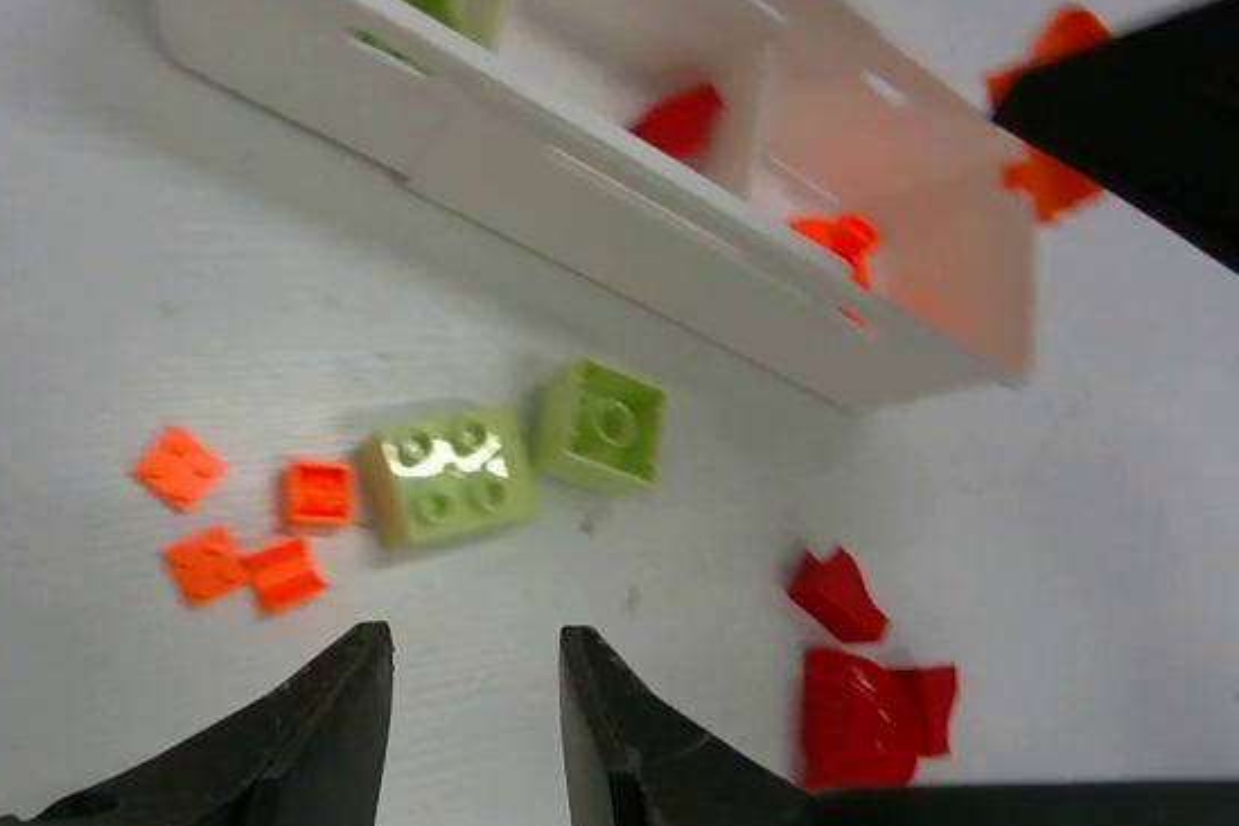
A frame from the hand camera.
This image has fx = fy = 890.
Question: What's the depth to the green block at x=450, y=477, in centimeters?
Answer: roughly 23.0 centimeters

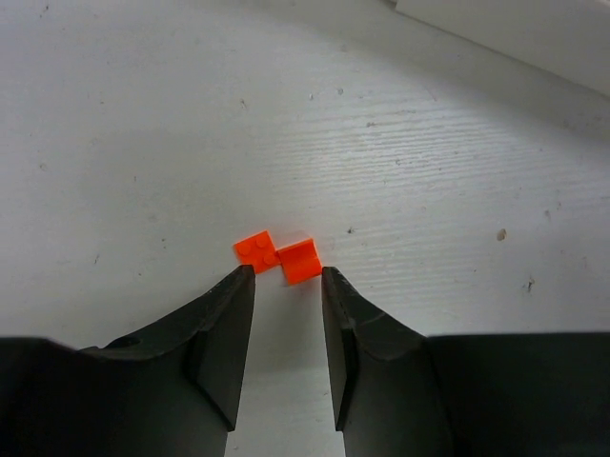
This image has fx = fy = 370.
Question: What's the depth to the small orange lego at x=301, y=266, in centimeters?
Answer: roughly 16.1 centimeters

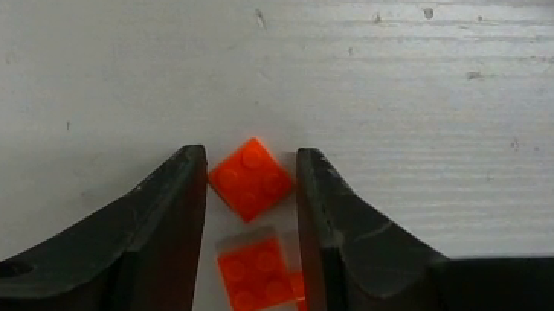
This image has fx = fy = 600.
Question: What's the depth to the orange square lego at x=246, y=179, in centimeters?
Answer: roughly 15.2 centimeters

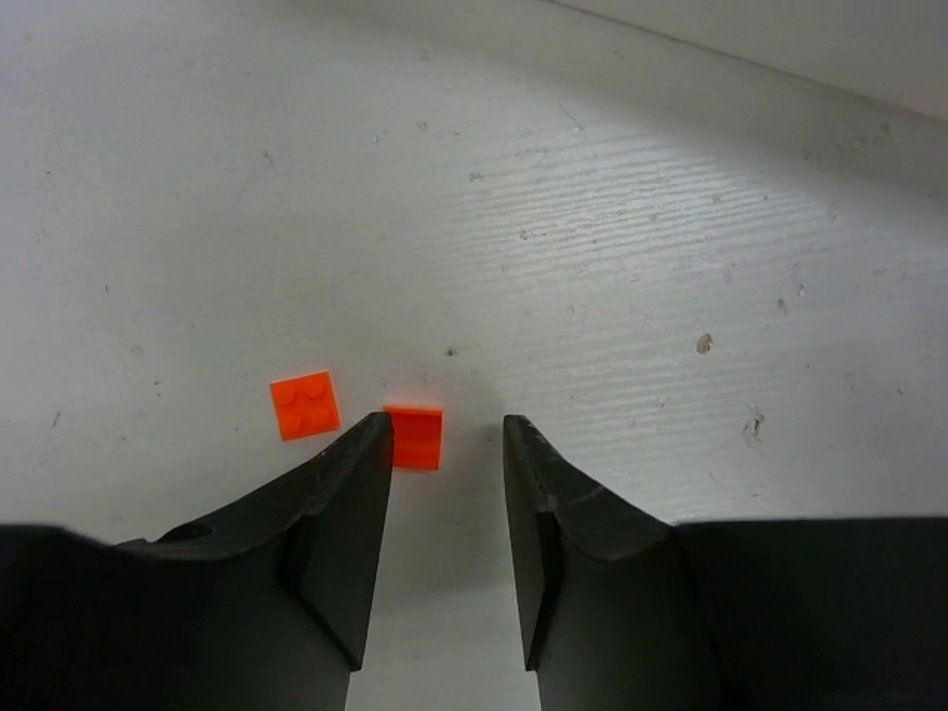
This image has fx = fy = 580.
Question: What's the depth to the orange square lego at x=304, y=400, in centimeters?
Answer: roughly 15.7 centimeters

